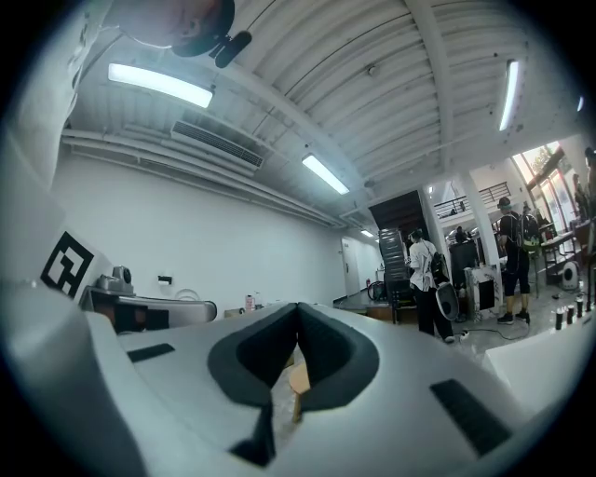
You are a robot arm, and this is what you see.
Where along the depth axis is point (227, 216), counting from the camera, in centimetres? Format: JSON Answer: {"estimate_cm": 207.2}
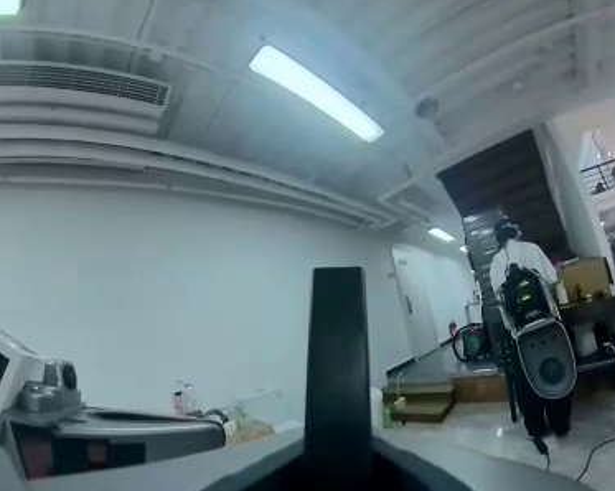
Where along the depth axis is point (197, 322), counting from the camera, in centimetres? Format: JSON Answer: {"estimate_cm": 175.6}
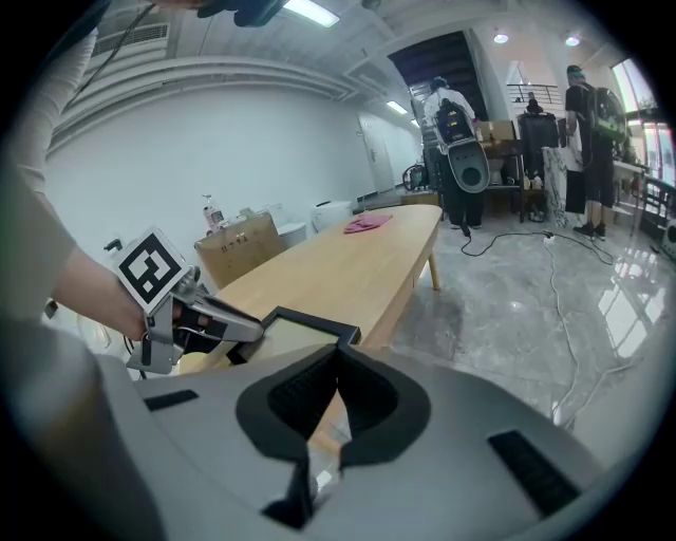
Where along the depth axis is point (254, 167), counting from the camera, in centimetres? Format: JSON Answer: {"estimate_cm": 156.7}
